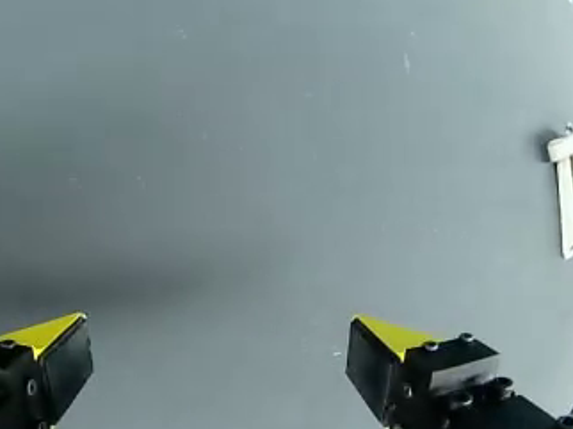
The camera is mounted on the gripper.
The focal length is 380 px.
point [356, 303] distance to camera:
10 in
point [492, 285] distance to camera:
12 in
point [315, 317] distance to camera:
9 in
point [443, 250] distance to camera:
11 in
